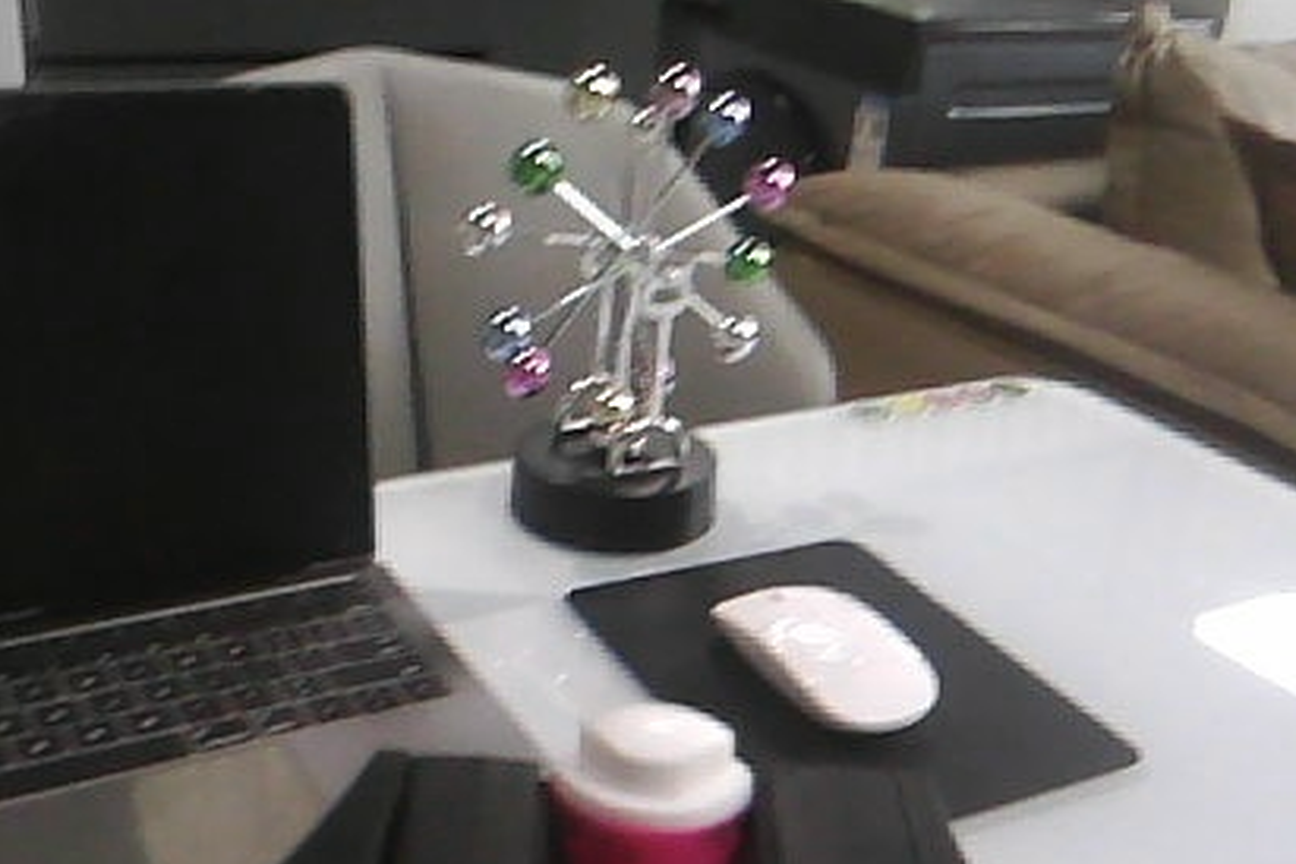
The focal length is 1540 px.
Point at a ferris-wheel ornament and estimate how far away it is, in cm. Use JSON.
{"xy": [610, 480], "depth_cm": 75.3}
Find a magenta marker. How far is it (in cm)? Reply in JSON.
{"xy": [654, 796], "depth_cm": 10.8}
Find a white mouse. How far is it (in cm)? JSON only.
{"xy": [834, 654], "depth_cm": 63.2}
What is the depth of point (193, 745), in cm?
56.3
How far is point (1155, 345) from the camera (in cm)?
144.4
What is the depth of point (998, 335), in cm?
158.5
